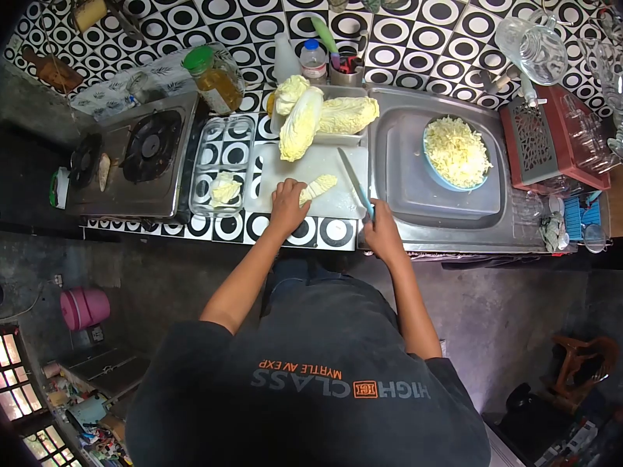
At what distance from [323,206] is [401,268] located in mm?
265

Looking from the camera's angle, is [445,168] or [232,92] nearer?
[445,168]

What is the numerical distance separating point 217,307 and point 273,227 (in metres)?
0.222

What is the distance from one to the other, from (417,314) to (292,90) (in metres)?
0.560

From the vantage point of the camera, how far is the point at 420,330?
39.6 cm

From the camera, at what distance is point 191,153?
0.619 metres

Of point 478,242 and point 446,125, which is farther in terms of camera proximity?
point 478,242

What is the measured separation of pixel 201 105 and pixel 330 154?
0.477m

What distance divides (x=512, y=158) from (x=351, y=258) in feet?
3.519

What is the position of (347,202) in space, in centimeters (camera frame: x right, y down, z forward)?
(9.2, -7.9, 60.6)

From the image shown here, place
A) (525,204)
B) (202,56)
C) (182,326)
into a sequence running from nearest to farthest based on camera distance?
1. (182,326)
2. (202,56)
3. (525,204)

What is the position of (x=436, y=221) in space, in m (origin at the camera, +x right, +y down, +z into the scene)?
(0.402, -0.035, 0.695)

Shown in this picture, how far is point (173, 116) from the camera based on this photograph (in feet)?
1.795

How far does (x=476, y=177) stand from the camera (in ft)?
1.566

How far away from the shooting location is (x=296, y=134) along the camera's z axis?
0.492 meters

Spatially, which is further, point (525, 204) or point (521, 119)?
point (525, 204)

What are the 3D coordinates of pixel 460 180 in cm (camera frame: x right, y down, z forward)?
(35.4, -12.5, 48.0)

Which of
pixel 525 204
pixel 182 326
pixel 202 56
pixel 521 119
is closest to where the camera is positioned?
pixel 182 326

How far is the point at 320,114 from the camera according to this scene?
0.517m

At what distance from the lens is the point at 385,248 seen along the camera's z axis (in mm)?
462

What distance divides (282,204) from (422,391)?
46.3 centimetres

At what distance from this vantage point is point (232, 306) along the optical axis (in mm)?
393

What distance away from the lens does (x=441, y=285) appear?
4.527 ft
